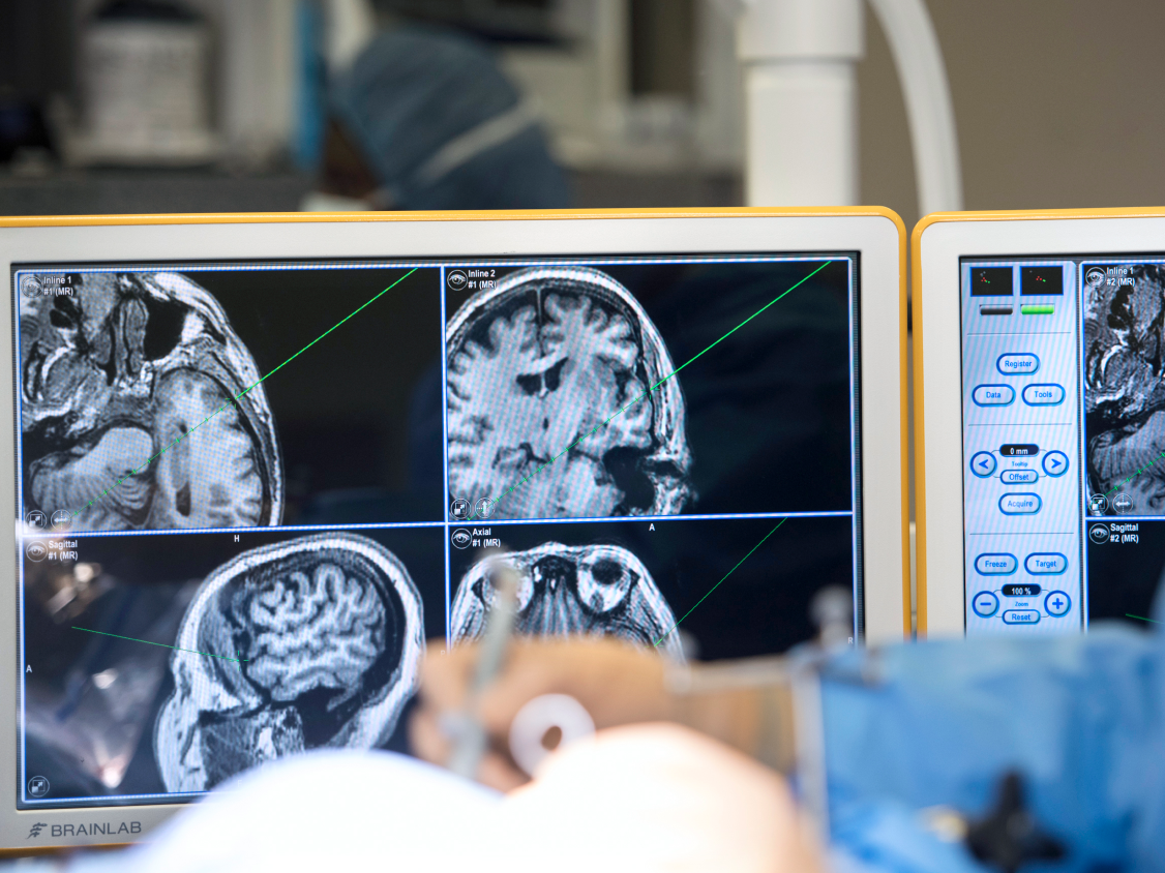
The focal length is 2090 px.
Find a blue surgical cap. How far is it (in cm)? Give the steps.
Pixel: (445, 125)
Opposite edges: (354, 63), (566, 205)
Apparent span = √((566 − 354)² + (205 − 63)²) = 255 px
Physical span ≈ 26.7 cm
Depth = focal length × physical span / apparent span = 2090 × 26.7 / 255 = 218.8 cm
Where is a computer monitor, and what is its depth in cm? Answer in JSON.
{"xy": [1086, 403], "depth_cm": 124.5}
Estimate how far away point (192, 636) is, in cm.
121.5
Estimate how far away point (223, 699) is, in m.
1.211
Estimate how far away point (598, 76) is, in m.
2.758
